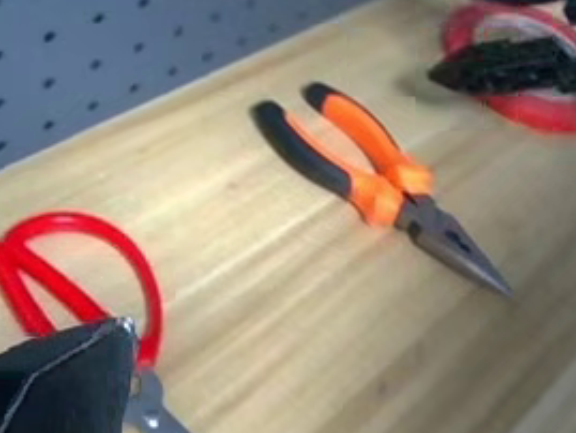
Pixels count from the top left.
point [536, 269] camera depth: 39.5 cm
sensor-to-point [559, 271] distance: 39.7 cm
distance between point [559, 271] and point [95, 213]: 21.6 cm
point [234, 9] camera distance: 41.9 cm
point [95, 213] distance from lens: 35.8 cm
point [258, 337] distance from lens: 33.2 cm
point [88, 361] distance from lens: 9.0 cm
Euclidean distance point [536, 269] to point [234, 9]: 19.3 cm
